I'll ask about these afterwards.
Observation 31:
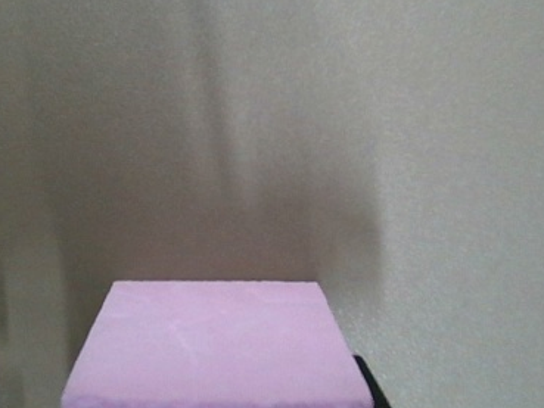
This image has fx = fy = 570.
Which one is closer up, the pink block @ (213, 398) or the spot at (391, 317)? the pink block @ (213, 398)
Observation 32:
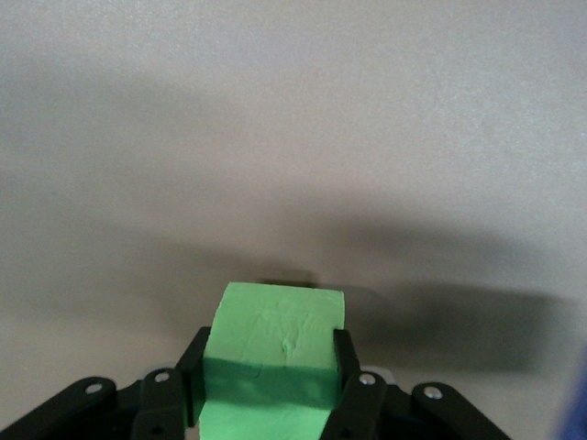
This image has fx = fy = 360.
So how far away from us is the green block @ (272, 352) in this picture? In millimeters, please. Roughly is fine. 135 millimeters
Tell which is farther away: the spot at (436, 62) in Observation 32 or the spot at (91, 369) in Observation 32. the spot at (91, 369) in Observation 32
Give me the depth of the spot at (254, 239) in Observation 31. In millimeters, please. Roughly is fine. 167 millimeters
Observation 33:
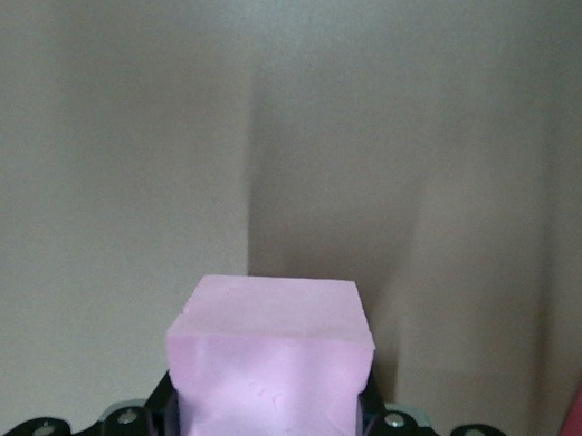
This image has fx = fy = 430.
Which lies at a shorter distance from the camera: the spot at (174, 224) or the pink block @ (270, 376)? the pink block @ (270, 376)
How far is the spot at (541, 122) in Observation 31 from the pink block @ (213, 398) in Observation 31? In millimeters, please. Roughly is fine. 121 millimeters
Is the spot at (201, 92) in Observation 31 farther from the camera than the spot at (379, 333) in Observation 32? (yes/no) no
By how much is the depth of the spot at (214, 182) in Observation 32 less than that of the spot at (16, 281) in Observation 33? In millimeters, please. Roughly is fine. 41 millimeters
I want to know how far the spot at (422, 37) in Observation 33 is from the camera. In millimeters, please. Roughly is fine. 201 millimeters
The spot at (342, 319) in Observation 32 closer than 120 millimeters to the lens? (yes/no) no
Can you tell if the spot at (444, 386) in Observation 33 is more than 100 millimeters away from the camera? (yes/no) yes
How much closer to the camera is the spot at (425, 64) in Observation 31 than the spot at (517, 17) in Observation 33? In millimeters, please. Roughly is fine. 34 millimeters
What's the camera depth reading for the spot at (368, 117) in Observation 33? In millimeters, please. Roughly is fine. 207 millimeters
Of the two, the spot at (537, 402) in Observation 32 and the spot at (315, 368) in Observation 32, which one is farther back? the spot at (537, 402) in Observation 32
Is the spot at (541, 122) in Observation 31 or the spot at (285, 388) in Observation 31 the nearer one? the spot at (285, 388) in Observation 31
